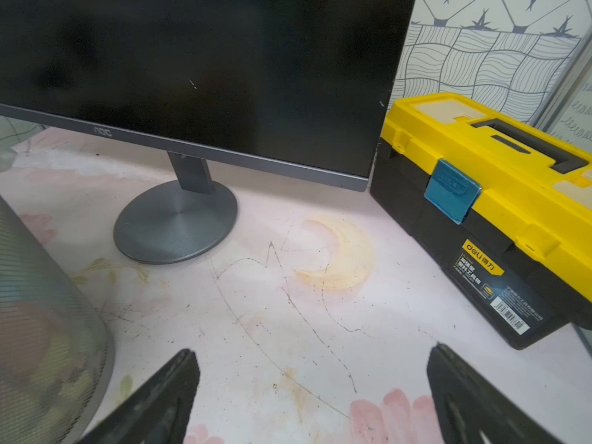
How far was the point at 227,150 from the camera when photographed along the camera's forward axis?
27.1 centimetres

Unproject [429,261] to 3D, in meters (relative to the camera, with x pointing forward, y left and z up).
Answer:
(0.397, -0.221, -0.061)

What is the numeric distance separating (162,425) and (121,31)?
28.4 cm

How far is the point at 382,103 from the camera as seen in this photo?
0.197 metres

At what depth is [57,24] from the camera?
0.244 metres

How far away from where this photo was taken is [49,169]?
57.7cm

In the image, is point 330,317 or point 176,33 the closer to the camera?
point 176,33

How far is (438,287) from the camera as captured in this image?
0.365 meters

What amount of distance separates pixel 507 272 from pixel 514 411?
0.294m

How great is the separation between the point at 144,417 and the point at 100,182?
61.4 centimetres

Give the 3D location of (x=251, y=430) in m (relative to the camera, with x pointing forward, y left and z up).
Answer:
(0.257, 0.044, -0.196)

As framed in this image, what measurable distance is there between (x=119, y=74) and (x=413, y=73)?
1.594 feet

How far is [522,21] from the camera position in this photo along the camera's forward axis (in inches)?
15.91

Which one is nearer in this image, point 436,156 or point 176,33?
point 176,33

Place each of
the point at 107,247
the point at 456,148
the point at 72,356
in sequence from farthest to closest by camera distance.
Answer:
the point at 107,247 → the point at 456,148 → the point at 72,356

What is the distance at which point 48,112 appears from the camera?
0.318 metres

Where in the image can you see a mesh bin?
(16, 308)

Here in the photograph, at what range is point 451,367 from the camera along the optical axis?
0.257 ft
